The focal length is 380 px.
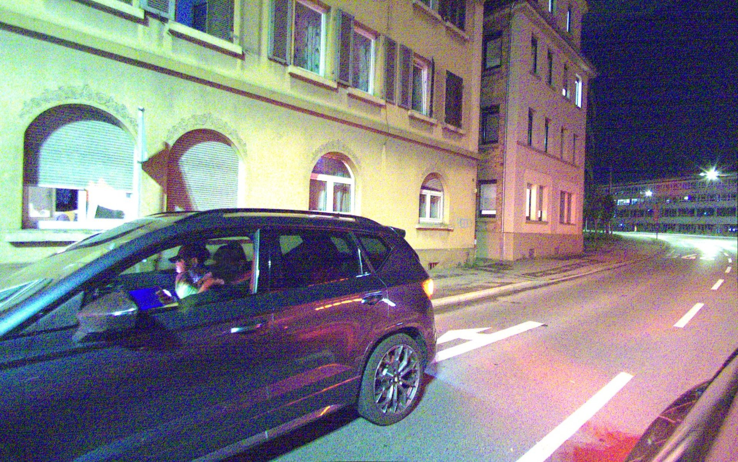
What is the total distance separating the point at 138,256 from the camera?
196 centimetres

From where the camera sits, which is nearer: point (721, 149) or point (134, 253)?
point (134, 253)

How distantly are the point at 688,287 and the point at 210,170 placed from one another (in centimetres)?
1195

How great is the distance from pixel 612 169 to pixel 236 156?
61561 mm

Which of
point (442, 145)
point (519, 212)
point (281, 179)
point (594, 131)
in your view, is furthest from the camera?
point (594, 131)

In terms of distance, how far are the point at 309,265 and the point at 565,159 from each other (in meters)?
19.5

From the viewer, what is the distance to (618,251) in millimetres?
22160

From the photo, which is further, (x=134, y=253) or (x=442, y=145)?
(x=442, y=145)

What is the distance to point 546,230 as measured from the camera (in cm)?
1799

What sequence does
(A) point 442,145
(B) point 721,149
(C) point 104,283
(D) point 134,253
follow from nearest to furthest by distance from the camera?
(D) point 134,253 < (C) point 104,283 < (A) point 442,145 < (B) point 721,149

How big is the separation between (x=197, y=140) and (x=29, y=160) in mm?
2404

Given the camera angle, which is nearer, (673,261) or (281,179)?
(281,179)

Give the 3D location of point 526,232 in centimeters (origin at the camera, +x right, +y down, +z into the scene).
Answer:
(690, 23, 1623)

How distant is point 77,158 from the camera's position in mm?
5795

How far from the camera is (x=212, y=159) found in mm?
7225

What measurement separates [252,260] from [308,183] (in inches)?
245

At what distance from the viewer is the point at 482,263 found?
559 inches

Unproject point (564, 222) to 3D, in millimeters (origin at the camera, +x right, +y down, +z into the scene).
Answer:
(10232, -218, 19520)

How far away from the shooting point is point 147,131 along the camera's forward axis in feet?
20.5

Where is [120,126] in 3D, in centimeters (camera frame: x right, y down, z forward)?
(-394, -155, 616)

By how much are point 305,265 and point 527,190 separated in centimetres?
1488

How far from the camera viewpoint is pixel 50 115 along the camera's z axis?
5556 mm

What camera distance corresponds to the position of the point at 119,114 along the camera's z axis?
596 cm
